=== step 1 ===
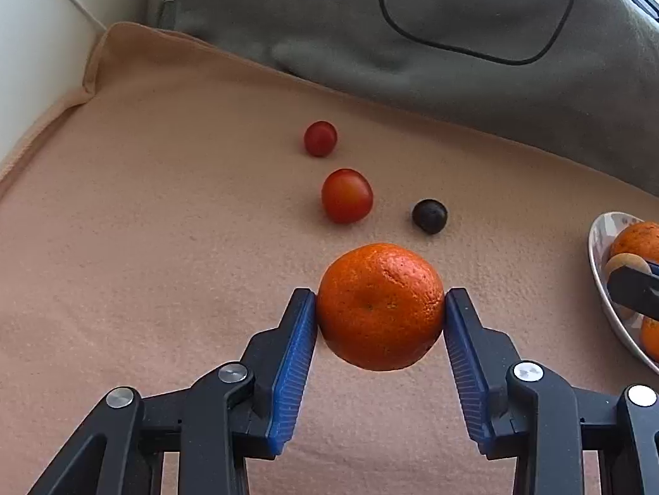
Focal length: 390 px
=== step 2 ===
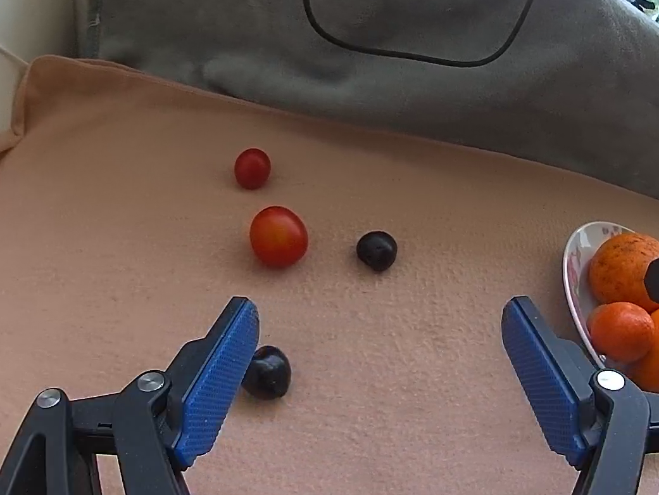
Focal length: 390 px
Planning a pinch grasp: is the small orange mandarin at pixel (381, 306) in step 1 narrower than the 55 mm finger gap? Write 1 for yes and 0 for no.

1

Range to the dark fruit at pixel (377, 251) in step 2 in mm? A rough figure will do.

Looks like 224 mm.

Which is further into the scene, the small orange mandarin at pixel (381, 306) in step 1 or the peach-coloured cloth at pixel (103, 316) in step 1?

The peach-coloured cloth, it's more distant.

